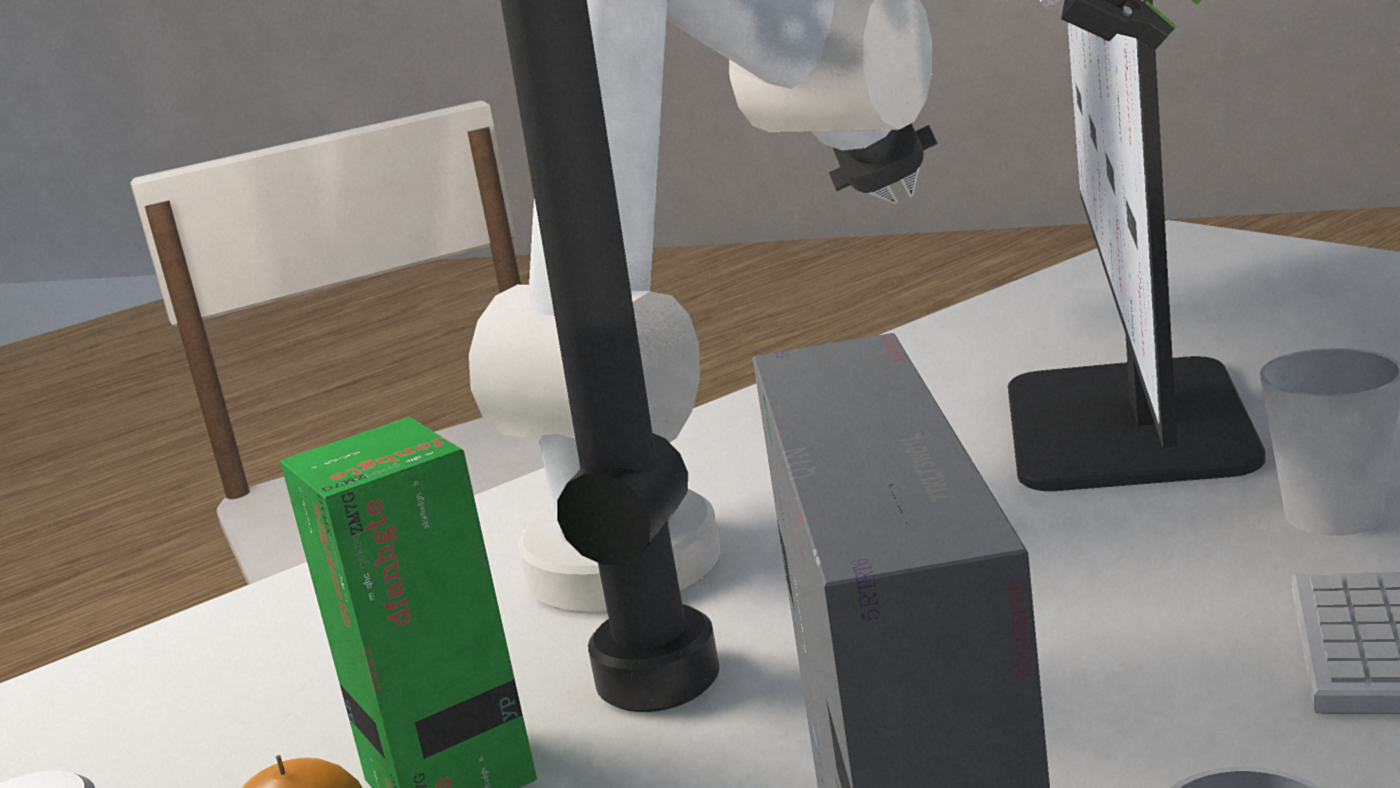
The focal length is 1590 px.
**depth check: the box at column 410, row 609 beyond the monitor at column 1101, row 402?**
no

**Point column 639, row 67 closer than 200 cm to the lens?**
yes

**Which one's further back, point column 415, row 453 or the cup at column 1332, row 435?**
The cup at column 1332, row 435, I'd say.

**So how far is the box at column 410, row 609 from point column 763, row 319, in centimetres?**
That's roughly 295.9 cm.

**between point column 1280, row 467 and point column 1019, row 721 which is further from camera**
Point column 1280, row 467 is farther.

